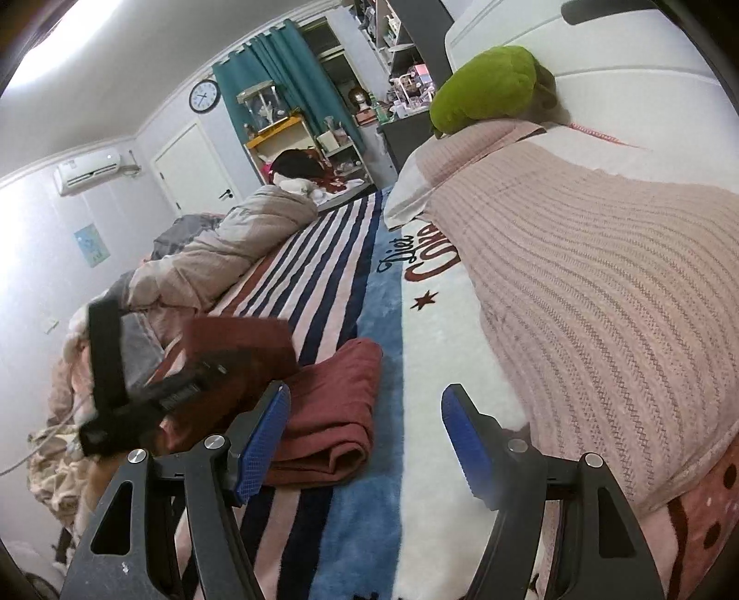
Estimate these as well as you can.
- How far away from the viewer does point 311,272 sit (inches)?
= 27.0
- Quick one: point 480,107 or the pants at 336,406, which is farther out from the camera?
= point 480,107
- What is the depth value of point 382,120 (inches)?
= 50.7
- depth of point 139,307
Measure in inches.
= 28.0
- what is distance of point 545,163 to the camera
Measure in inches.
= 13.7
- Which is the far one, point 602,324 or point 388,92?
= point 388,92
